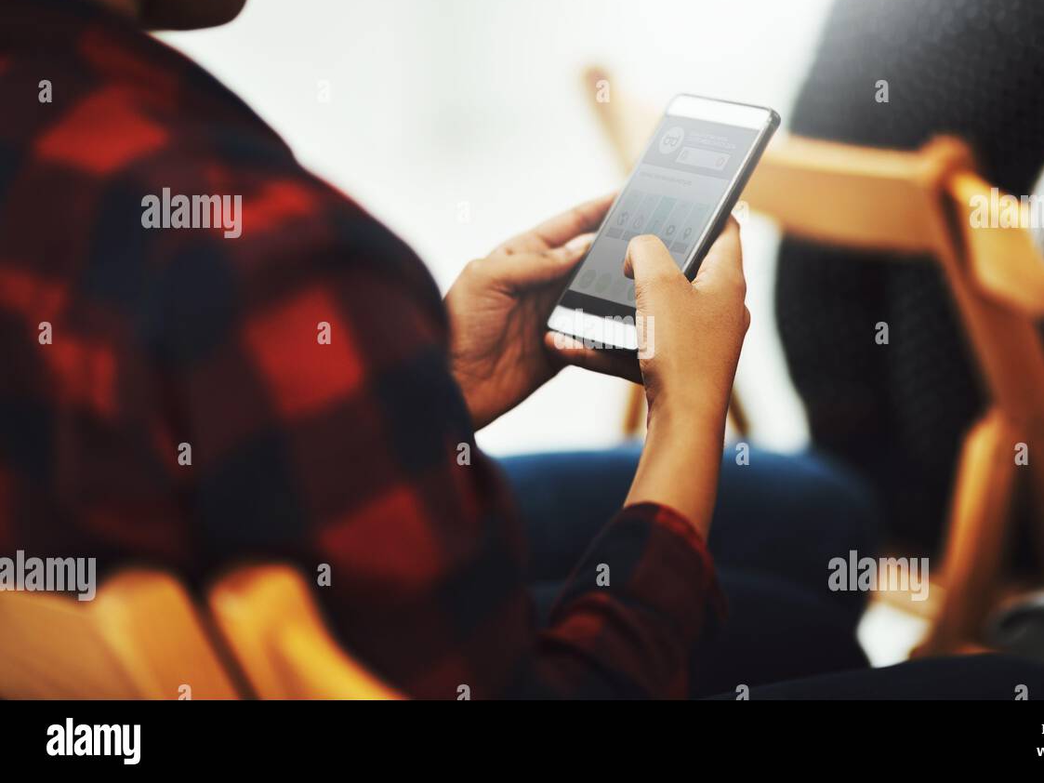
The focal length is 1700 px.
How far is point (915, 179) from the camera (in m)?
1.096
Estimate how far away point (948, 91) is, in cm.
116.8
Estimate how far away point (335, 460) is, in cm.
63.3
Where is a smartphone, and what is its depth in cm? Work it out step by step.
Location: (666, 210)
Endpoints: (574, 336), (744, 104)
Span in pixels = √((744 - 574)² + (336 - 104)²) = 288 px
Physical span ≈ 13.5 cm
Depth = focal length · physical span / span in pixels = 1700 · 13.5 / 288 = 79.7 cm
